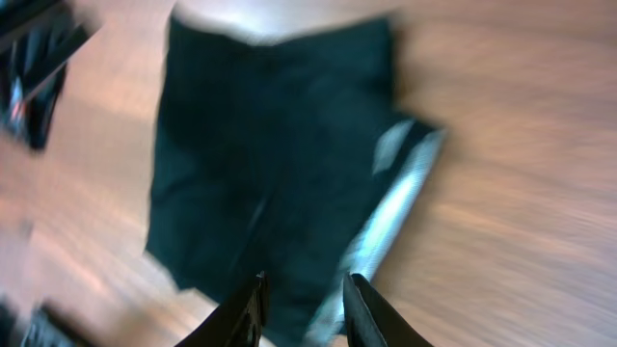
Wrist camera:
Q1. Tell me how far into the scene the surface at (581,278) sits, measured from the camera.
A1. 0.227 metres

Q2. Tell me how far into the scene the surface at (480,35) sits, measured from the camera.
A2. 0.248 metres

Q3. Tell me how far into the scene the surface at (94,15) sits, measured from the camera.
A3. 0.437 metres

Q4. Tell me how far into the scene the surface at (596,239) sits, measured from the camera.
A4. 0.223 metres

Q5. Tell me how far into the scene the surface at (245,317) sits, measured from the camera.
A5. 0.069 metres

Q6. Tell me how far into the scene the surface at (152,221) sits, measured from the camera.
A6. 0.378 metres

